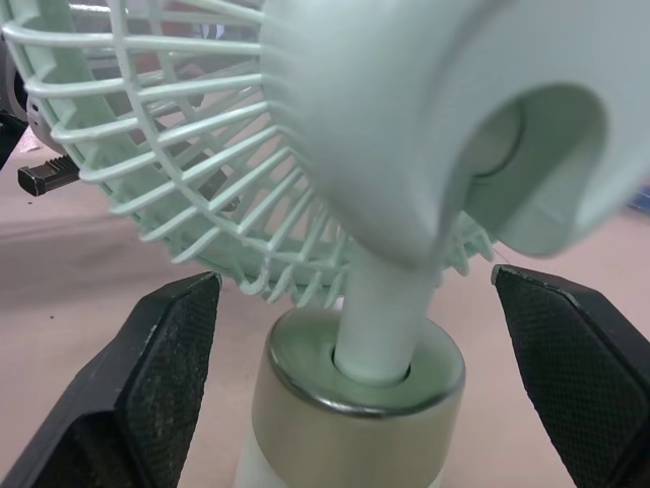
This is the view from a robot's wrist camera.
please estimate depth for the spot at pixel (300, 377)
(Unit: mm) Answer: about 96 mm
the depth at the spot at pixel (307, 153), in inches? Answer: about 2.7 in
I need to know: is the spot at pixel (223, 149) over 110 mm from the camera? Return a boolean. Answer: false
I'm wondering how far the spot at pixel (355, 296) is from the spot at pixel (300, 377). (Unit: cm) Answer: about 2.6 cm
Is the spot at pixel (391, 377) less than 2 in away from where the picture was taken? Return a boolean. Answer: false
